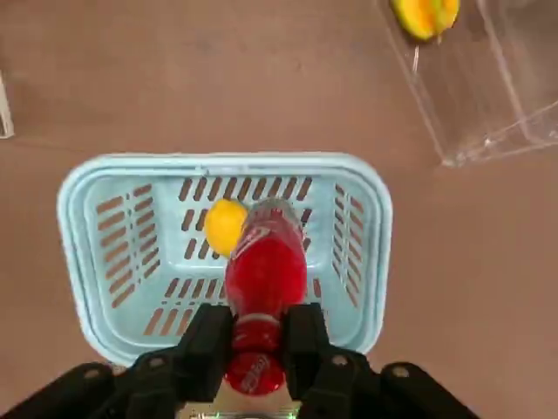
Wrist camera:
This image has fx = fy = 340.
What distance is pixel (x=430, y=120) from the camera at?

18.3 inches from the camera.

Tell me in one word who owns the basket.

Unknown

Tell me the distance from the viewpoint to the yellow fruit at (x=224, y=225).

Its depth is about 17.8 inches.

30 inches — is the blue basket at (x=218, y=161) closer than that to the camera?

Yes

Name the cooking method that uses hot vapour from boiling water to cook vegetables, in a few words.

Steaming

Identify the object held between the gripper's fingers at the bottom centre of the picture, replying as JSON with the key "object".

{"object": "red bottle"}

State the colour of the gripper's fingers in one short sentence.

The gripper's fingers are black.

